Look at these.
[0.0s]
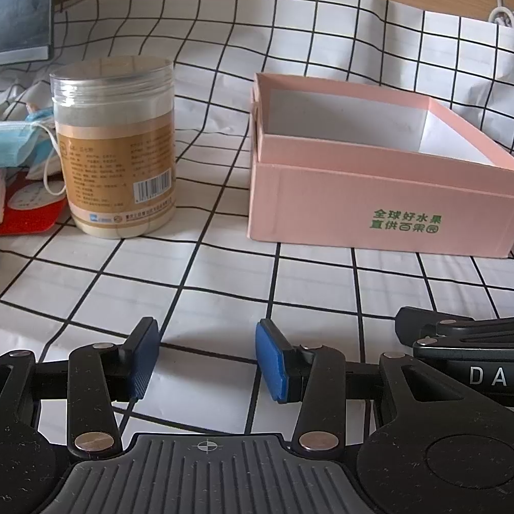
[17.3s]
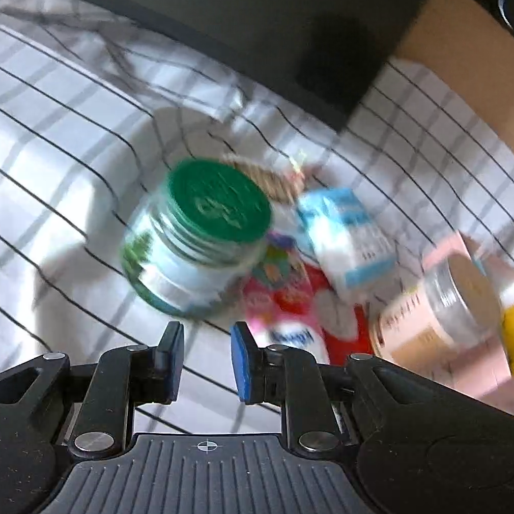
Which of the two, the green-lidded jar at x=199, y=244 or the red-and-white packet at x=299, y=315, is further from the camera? The red-and-white packet
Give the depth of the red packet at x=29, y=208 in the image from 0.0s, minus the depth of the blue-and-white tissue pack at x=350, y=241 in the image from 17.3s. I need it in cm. -6.2 centimeters
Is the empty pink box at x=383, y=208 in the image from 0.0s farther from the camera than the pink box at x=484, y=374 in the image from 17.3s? No
